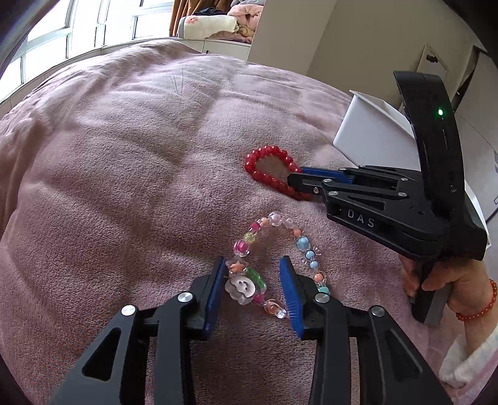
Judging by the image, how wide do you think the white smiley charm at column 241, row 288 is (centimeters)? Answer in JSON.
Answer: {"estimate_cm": 1.7}
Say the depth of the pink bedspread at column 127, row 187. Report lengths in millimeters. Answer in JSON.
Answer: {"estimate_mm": 110}
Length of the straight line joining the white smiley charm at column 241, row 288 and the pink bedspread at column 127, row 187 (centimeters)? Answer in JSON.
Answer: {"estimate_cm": 10.0}
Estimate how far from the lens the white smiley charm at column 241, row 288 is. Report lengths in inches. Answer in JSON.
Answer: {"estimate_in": 4.1}
